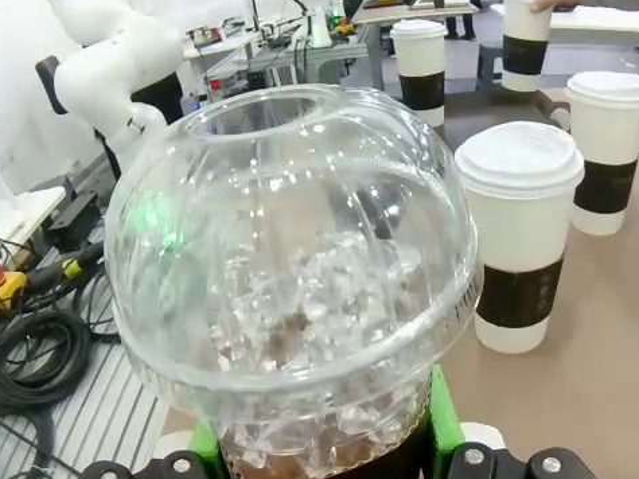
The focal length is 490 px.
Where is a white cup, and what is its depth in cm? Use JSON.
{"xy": [420, 39], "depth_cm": 69.4}
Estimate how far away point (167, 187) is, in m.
0.103
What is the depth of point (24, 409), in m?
0.536
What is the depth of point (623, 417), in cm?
31.1
